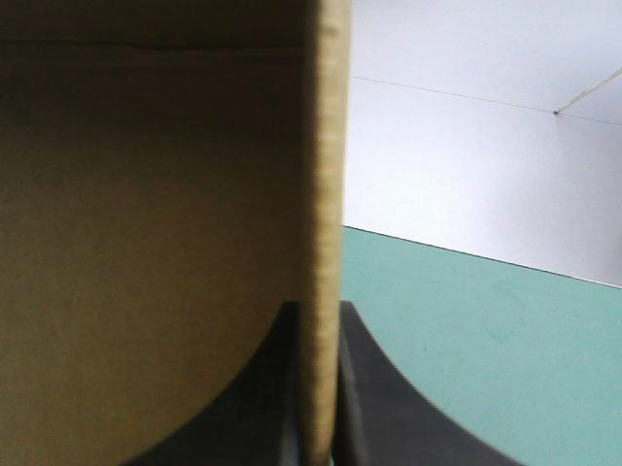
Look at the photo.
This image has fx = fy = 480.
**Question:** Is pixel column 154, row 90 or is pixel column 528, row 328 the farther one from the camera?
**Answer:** Pixel column 528, row 328.

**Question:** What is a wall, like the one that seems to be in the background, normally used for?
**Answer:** A wall is normally used to enclose or divide a space.

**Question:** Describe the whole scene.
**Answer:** A large, dark brown surface fills the left side, ending in a lighter, blurry vertical edge near the middle. To the right is a flat surface that is pale grey above and green below, with a slanted line between the two colours. A dark, blurry triangular shape spreads out at the bottom centre.

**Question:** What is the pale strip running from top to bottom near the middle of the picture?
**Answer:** It looks like the blurry tan edge of a flat brown panel or board seen up close.

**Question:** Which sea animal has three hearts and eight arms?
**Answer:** An octopus

